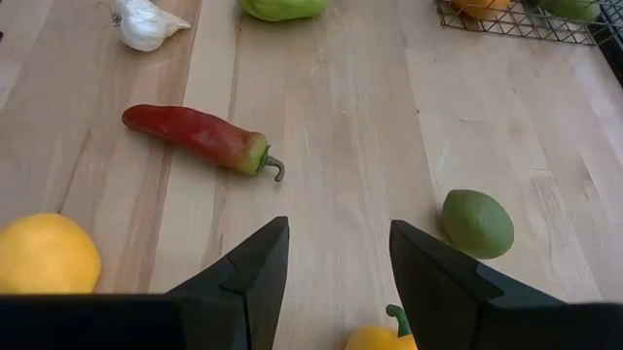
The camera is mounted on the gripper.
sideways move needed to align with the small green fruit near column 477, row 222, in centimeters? Right 11.5 cm.
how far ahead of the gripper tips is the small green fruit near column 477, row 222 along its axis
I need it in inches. Roughly 4.7 in.
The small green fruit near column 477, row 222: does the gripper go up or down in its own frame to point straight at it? Down.
